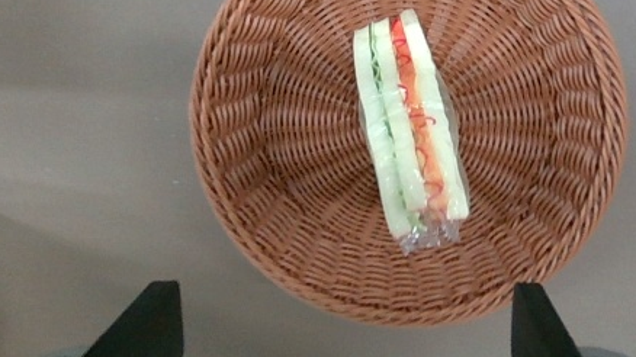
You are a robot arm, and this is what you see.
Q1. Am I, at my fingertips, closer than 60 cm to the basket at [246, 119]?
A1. Yes

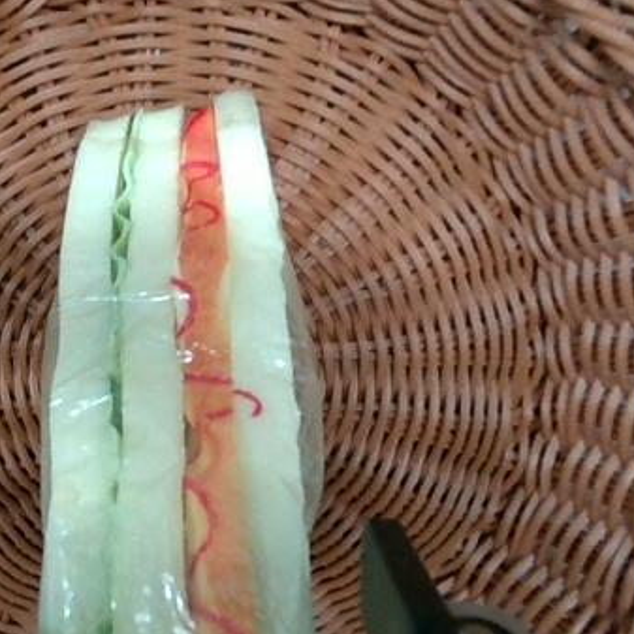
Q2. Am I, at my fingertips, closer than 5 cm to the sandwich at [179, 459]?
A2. Yes

